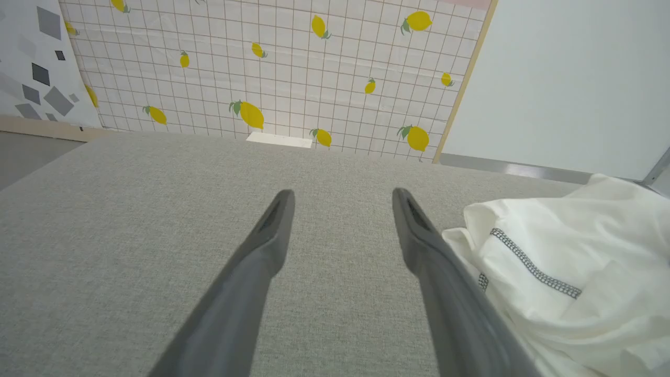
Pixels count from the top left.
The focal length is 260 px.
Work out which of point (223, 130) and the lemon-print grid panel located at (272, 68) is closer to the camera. lemon-print grid panel located at (272, 68)
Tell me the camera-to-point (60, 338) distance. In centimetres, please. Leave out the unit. 15.2
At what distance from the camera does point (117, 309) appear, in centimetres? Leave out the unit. 17.2
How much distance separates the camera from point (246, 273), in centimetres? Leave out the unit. 7.4
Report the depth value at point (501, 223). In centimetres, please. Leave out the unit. 22.5
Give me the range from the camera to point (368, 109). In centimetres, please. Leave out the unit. 87.4
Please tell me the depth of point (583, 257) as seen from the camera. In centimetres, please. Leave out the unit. 19.5
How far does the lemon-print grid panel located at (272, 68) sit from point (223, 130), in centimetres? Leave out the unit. 29.9
